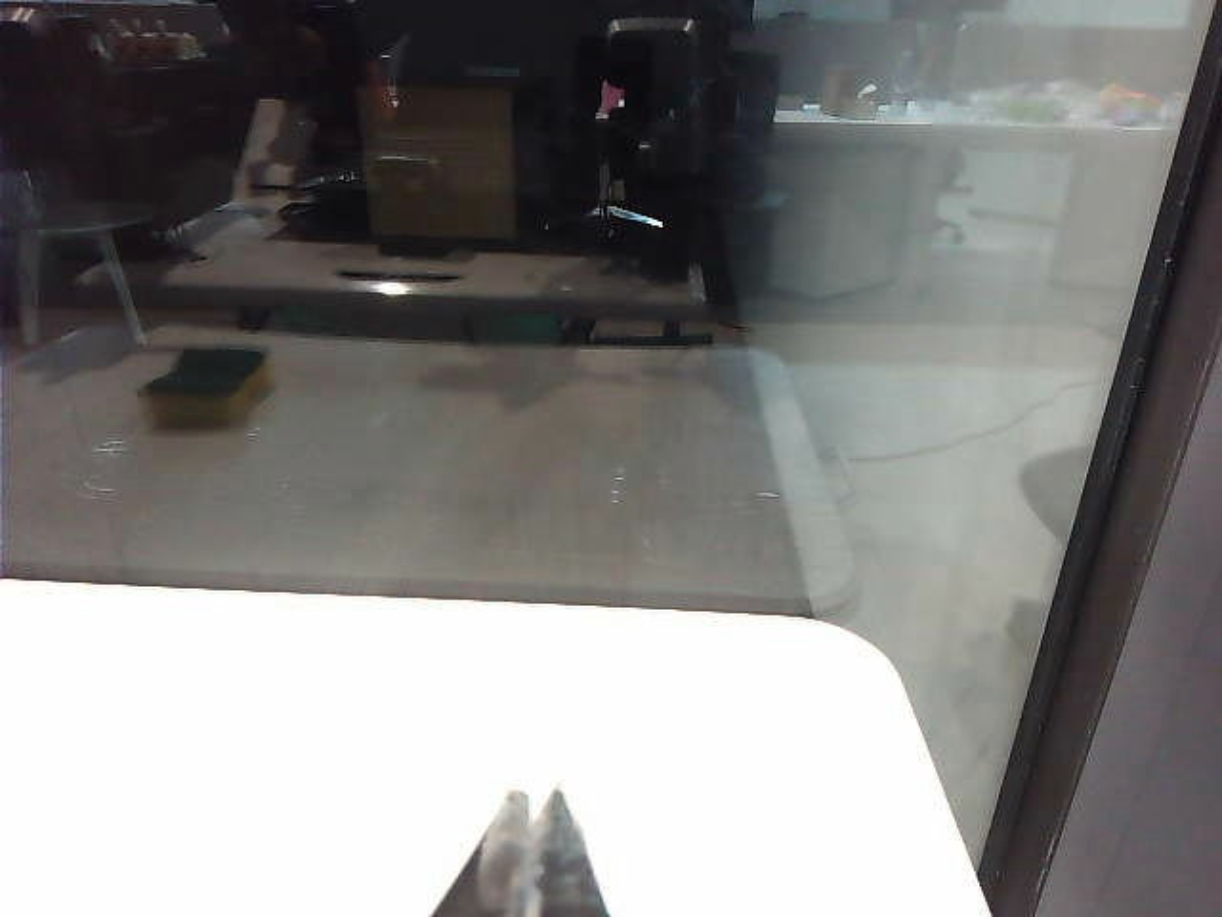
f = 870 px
**Question:** What would you say the width of the sponge seen at (214, 386) is, in inches?
**Answer:** 1.7 inches.

**Question:** What distance separates the sponge seen at (214, 386) from the camera, in inches?
**Answer:** 17.6 inches.

**Question:** How long is the sponge seen at (214, 386), in inches?
**Answer:** 2.6 inches.

